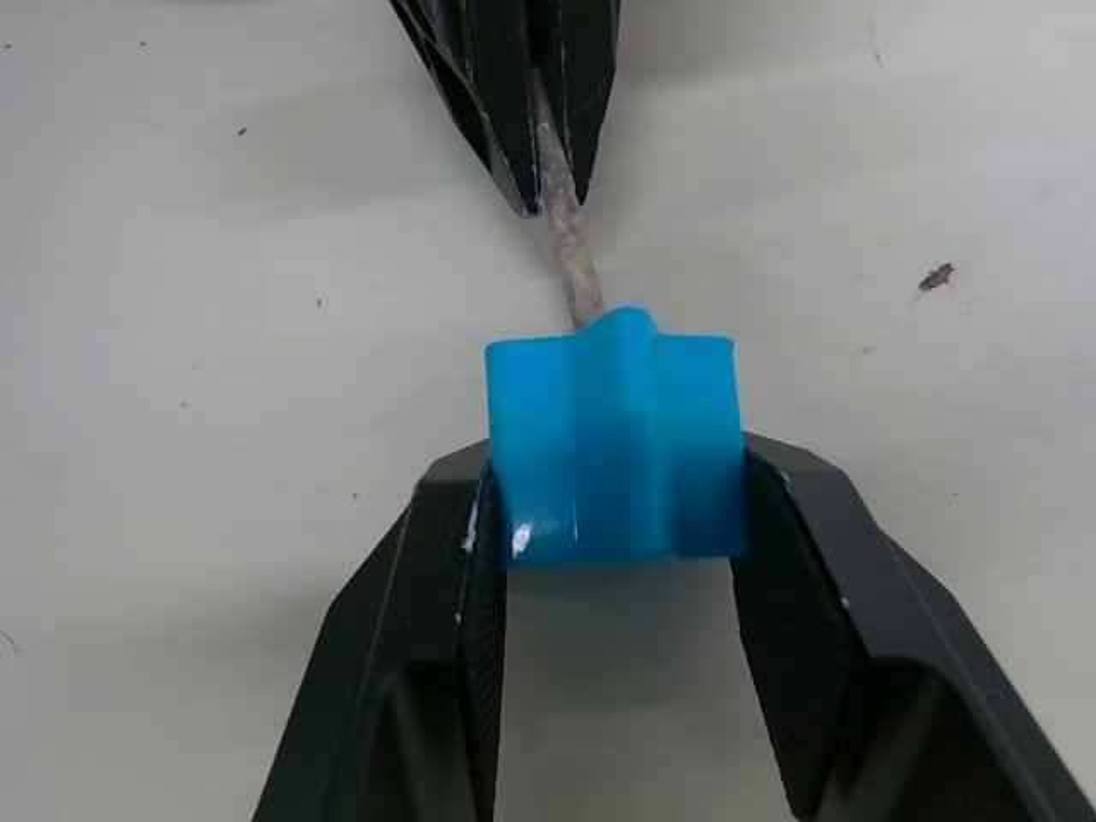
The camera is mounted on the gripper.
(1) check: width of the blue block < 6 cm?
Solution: yep
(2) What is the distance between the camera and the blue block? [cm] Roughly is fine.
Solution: I'd say 8 cm.
